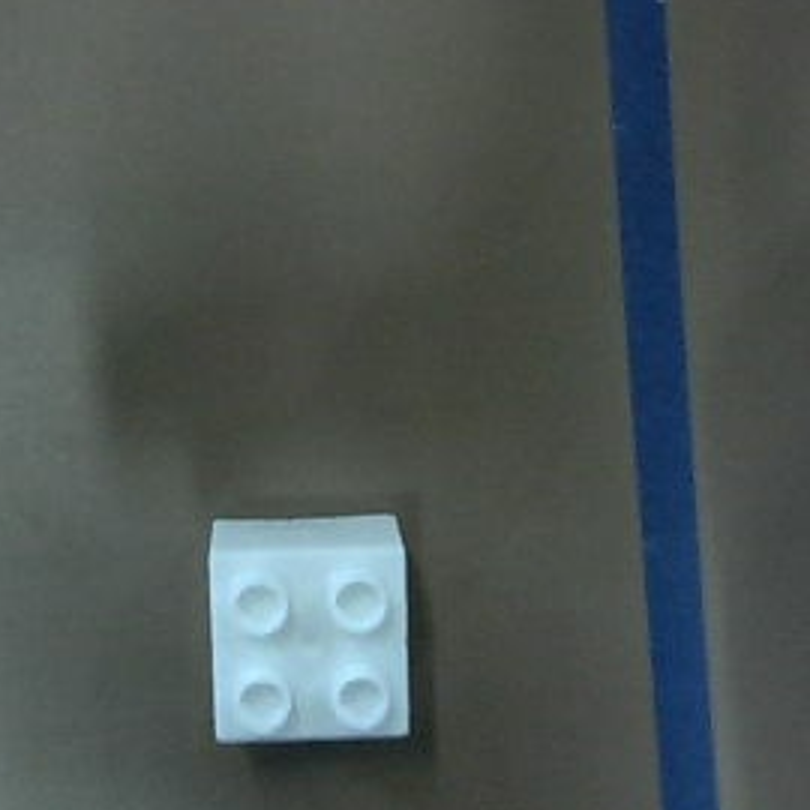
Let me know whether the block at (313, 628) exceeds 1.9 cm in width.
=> yep
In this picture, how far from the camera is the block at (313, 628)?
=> 228 mm
